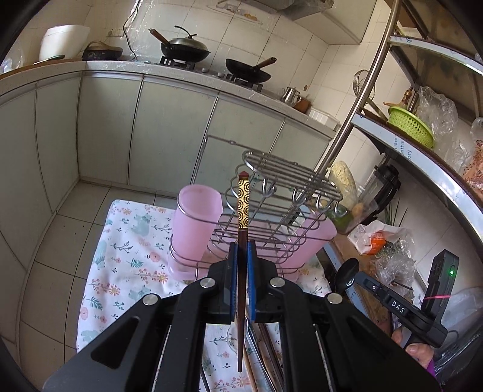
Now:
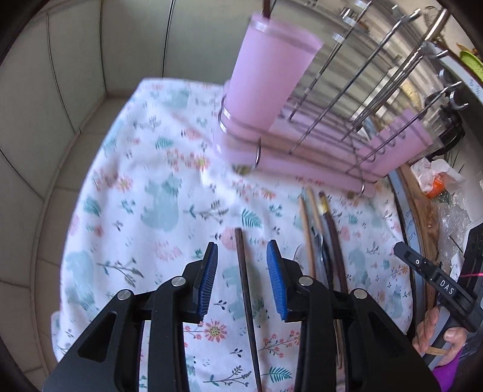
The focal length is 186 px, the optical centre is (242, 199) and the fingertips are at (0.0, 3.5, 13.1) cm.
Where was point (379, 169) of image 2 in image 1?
[293, 264]
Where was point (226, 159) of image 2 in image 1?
[177, 277]
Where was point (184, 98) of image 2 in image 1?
[146, 224]
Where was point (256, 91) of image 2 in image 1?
[187, 243]
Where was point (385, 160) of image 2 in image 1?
[295, 258]
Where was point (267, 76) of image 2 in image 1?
[191, 236]
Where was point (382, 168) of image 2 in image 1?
[295, 263]
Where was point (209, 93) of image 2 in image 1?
[164, 217]
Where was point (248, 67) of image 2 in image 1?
[180, 230]
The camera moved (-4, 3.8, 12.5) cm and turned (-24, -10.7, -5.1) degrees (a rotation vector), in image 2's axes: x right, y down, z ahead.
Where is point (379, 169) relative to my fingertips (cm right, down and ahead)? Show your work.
Match in image 1: (293, 264)
Lens distortion: too large to triangulate
Estimated depth ≈ 21.4 cm
Right of the camera ≈ 20.1 cm
Down from the camera ≈ -4.3 cm
Offset = (right, down, depth) - fingertips = (20.1, -4.3, 21.4) - (0.0, 3.5, 13.1) = (20.1, -7.8, 8.3) cm
Between the fingers? no
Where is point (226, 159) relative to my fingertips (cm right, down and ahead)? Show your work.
Match in image 1: (177, 277)
Lens distortion: too large to triangulate
Estimated depth ≈ 19.4 cm
Right of the camera = (x - centre x) · depth / focal length = (226 - 242) · 19.4 / 186 = -1.7 cm
Down from the camera = (y - centre y) · depth / focal length = (159 - 199) · 19.4 / 186 = -4.2 cm
Offset = (right, down, depth) - fingertips = (-1.7, -4.2, 19.4) - (0.0, 3.5, 13.1) = (-1.7, -7.7, 6.3) cm
Between the fingers? no
